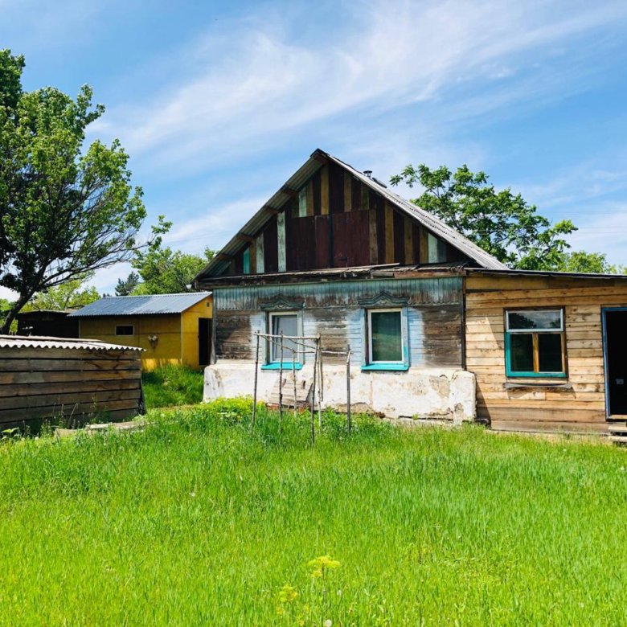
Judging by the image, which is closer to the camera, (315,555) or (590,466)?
(315,555)

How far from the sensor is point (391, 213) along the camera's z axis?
48.3ft

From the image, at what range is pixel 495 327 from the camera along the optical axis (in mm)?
12992

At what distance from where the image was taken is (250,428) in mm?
10297

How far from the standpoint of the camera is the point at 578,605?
4.02 meters

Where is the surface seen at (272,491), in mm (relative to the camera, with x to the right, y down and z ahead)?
(-496, 2133, 6746)

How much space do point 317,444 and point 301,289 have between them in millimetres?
6445

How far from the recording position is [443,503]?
625 centimetres

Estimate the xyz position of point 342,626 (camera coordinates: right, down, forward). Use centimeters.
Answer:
(19, 205, 369)

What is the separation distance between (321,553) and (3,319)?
24919mm

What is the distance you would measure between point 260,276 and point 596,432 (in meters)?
9.27

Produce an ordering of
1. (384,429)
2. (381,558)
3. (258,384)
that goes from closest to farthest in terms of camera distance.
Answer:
(381,558) → (384,429) → (258,384)

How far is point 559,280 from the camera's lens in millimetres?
12328

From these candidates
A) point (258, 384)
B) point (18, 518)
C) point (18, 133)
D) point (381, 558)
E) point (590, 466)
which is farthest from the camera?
point (18, 133)

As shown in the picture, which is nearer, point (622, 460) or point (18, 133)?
point (622, 460)

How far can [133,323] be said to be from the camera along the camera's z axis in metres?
23.5

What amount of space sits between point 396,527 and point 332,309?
976 cm

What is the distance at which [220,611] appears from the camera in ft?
12.8

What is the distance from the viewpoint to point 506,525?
566 centimetres

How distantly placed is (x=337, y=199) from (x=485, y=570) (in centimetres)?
1204

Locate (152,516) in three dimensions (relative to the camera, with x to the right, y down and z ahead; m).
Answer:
(-1.69, 2.12, 5.89)

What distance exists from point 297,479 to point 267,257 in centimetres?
982

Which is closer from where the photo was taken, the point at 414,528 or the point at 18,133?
the point at 414,528
